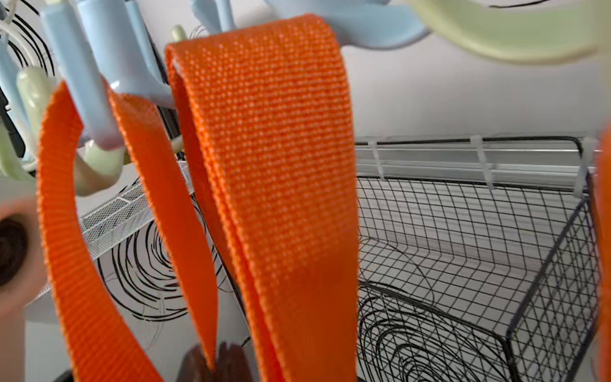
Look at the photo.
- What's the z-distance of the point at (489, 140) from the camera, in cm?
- Around 38.8 centimeters.
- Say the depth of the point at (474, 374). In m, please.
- About 0.624 meters from the camera.
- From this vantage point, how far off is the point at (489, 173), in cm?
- Its depth is about 40.4 centimeters.
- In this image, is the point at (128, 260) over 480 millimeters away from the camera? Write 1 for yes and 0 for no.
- 1
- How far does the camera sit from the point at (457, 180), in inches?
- Close to 17.2 inches.
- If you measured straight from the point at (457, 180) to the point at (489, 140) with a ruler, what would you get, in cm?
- Best guess: 5.8 centimeters.
